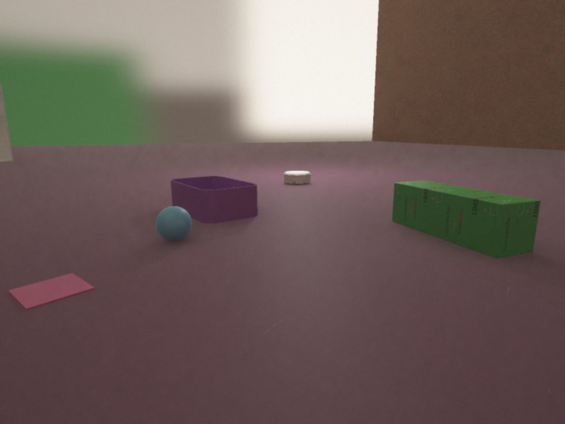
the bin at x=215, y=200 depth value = 25.4 inches
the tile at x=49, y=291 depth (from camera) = 14.7 inches
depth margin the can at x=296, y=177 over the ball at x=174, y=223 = 22.9 inches
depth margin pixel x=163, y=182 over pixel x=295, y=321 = 34.1 inches
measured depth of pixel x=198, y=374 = 9.7 inches
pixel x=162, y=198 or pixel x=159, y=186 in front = Pixel x=162, y=198
